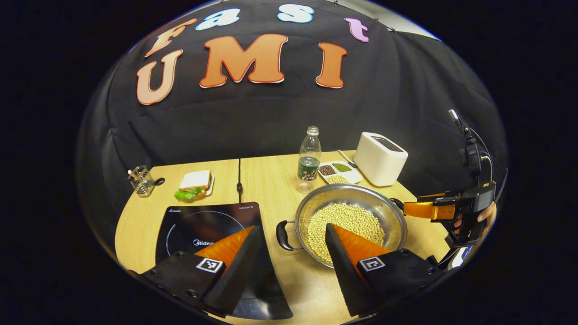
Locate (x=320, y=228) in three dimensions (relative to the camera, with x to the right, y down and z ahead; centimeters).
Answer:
(8.0, 17.7, 31.2)

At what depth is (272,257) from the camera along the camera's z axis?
259 mm

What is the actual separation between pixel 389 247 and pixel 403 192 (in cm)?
34.5

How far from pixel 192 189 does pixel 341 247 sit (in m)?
0.465

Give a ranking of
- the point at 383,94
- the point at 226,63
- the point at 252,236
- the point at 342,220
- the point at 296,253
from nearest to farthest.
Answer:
the point at 252,236 < the point at 296,253 < the point at 342,220 < the point at 226,63 < the point at 383,94

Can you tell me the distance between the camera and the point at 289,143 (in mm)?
687

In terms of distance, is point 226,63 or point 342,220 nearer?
point 342,220

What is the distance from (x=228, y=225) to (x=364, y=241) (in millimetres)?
289

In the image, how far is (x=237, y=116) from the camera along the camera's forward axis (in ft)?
1.870

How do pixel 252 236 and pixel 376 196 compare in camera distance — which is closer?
pixel 252 236

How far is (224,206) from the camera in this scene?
13.41 inches

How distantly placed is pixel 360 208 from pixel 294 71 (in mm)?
625

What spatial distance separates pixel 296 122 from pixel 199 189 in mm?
508

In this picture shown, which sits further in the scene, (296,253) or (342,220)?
(342,220)

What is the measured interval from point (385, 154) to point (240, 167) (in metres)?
0.569

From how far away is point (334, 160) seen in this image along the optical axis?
65.3 centimetres

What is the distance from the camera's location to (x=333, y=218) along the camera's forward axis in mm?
342

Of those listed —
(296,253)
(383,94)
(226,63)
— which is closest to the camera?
(296,253)

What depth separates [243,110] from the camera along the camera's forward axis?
22.08 inches

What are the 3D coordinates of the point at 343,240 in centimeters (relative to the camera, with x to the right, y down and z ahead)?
(4.9, 7.6, 10.3)

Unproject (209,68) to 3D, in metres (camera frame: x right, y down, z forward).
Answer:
(-0.327, -0.453, 0.402)

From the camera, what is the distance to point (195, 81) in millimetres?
424

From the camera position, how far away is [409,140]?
695 mm
